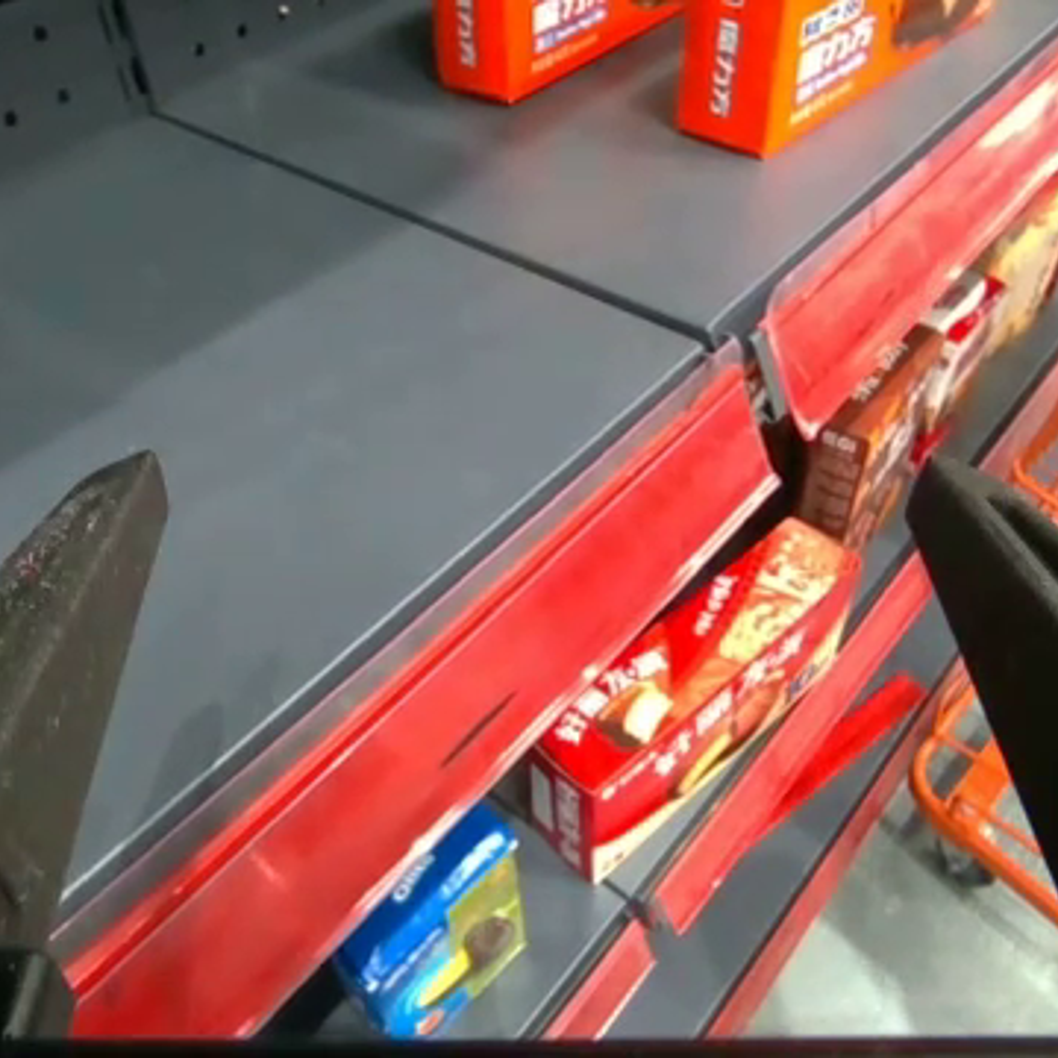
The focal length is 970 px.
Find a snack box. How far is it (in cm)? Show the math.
Position in the image: (439, 938)
Opposite edges: (365, 1010), (512, 862)
Apparent size = √((512 - 365)² + (1010 - 862)²) = 209 px
Actual size ≈ 9.5 cm
Depth = focal length · actual size / apparent size = 970 · 9.5 / 209 = 44.1 cm
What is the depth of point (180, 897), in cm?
17.3
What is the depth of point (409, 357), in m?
0.259
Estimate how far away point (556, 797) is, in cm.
52.9
